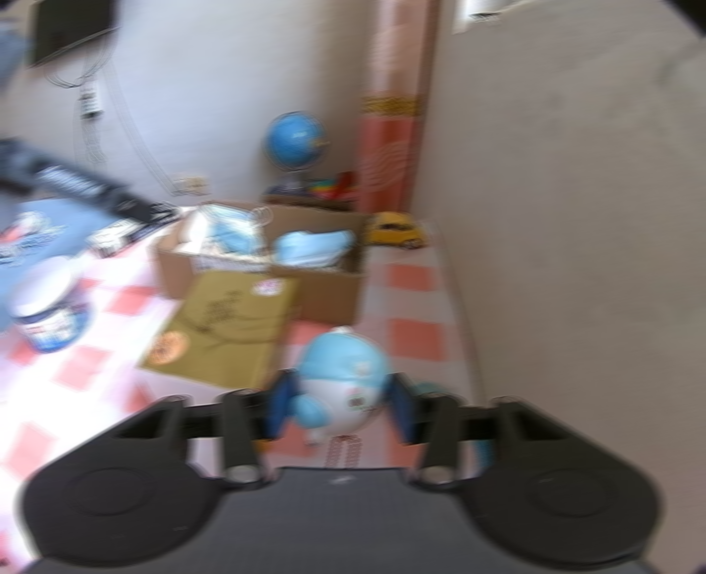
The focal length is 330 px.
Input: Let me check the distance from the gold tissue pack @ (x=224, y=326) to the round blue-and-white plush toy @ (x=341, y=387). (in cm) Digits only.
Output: 14.4
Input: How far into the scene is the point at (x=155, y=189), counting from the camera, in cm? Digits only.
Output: 133.0
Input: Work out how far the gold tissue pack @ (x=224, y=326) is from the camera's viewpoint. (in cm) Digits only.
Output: 23.5
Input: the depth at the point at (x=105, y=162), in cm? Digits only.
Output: 122.4
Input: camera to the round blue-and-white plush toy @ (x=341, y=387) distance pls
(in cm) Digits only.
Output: 12.2
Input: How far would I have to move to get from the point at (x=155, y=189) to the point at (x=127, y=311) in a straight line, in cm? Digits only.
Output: 132.4
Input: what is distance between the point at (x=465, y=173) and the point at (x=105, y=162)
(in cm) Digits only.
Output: 167.8
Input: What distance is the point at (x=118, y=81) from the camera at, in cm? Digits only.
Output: 97.4
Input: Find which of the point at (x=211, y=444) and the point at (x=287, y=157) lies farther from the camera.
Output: point at (x=287, y=157)
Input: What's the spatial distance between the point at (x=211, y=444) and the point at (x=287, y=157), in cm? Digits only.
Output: 104.0
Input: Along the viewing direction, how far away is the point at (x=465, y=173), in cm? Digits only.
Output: 40.2
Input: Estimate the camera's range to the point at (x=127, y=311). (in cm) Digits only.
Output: 32.2
